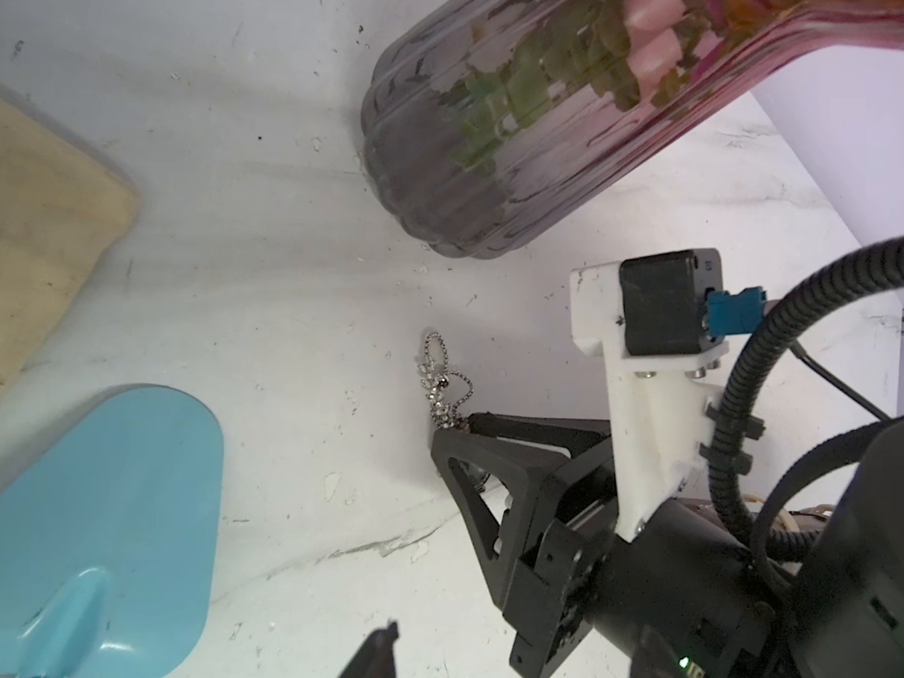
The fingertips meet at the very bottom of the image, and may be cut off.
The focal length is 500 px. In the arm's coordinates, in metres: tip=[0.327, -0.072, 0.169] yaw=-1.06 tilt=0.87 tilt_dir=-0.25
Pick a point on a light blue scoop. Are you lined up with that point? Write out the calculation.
Light blue scoop: pixel (66, 589)
Going straight down, the gripper lands at: (293, 536)
Gap right in the picture ~ -0.071 m
Gap up in the picture ~ -0.002 m
Picture right, in the arm's axes = (cos(yaw), sin(yaw)) = (cos(-1.06), sin(-1.06)) = (0.489, -0.872)
Picture up, in the arm's axes = (-sin(yaw), cos(yaw)) = (0.872, 0.489)
Move = gap right * picture right + gap up * picture up = -0.071 * (0.489, -0.872) + (-0.002) * (0.872, 0.489) = (-0.036, 0.061) m
Goal = tip + move = (0.327, -0.072) + (-0.036, 0.061) = (0.291, -0.011) m
Length of the move = sqrt((-0.036)**2 + 0.061**2) = 0.071 m
Lined up (within 0.02 m)? 0.071 >= 0.02, so no
